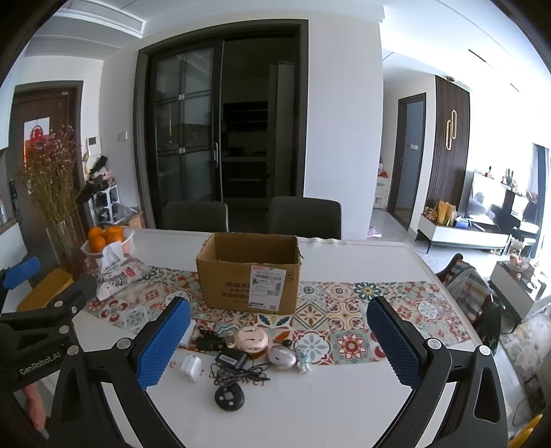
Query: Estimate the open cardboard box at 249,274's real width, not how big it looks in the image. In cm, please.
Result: About 23.3cm.
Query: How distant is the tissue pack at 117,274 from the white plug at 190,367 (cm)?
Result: Approximately 42.5cm.
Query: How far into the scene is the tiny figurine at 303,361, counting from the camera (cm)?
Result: Roughly 37.3cm from the viewpoint.
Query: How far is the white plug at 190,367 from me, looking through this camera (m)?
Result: About 0.319m from the camera.
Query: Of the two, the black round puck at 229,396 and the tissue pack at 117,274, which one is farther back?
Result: The more distant is the tissue pack.
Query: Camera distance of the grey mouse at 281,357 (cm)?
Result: 37.3cm or so.
